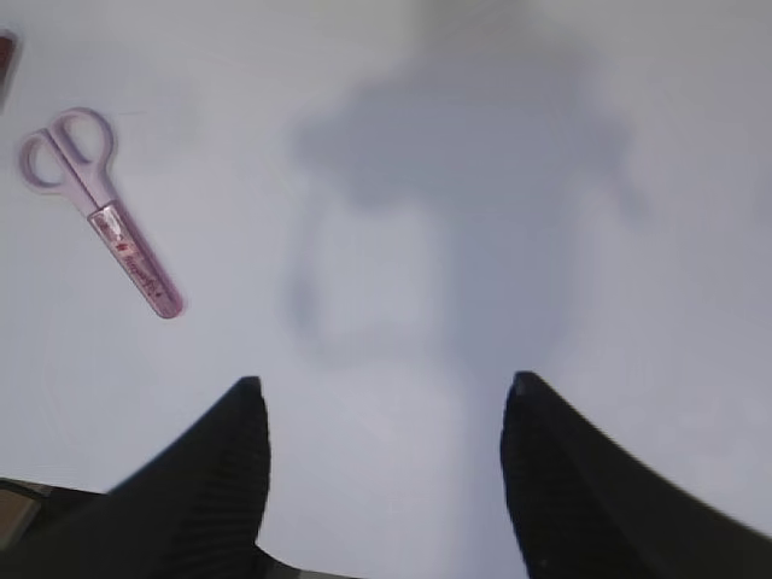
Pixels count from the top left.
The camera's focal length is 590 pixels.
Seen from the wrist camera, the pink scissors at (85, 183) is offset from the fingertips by 15.5 cm to the left.
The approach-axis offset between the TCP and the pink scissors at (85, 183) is 21.3 cm.
